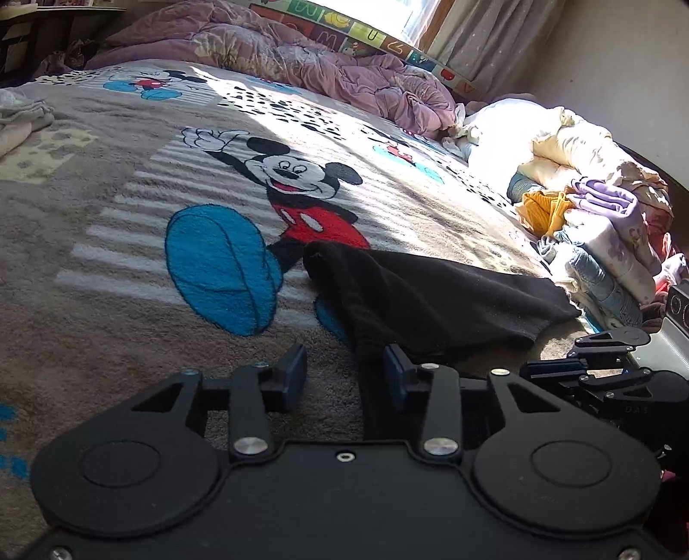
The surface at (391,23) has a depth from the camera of 133.4 cm.
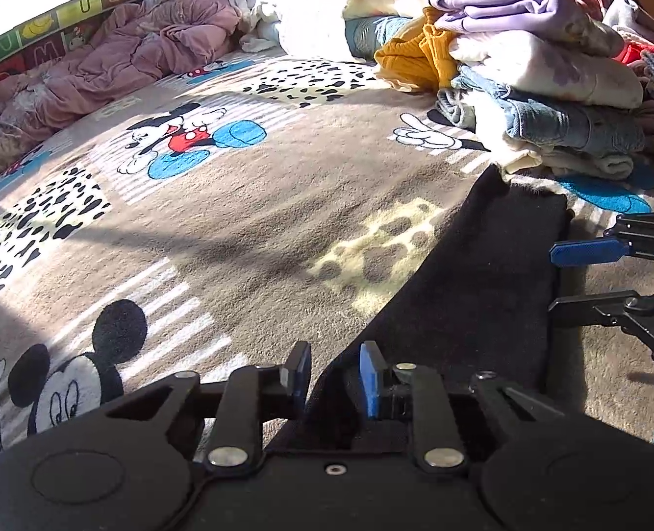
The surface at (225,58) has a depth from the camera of 98.0 cm.
